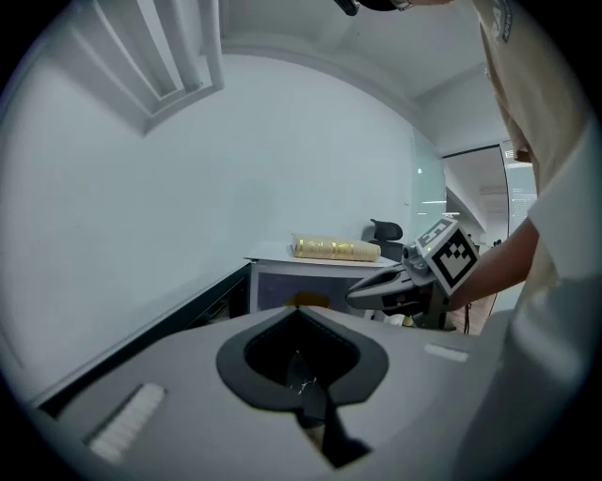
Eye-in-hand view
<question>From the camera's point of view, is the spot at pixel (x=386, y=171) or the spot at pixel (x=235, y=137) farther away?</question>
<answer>spot at pixel (x=386, y=171)</answer>
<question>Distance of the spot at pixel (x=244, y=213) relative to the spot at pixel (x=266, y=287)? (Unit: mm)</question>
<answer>507</answer>
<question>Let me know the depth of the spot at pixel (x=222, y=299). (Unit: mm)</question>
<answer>173</answer>
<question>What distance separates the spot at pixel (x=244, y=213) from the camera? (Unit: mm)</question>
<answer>838</answer>
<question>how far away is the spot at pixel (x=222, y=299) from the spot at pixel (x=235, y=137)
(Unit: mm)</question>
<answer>996</answer>
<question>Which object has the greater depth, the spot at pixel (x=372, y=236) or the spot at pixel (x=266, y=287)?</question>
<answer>spot at pixel (x=372, y=236)</answer>
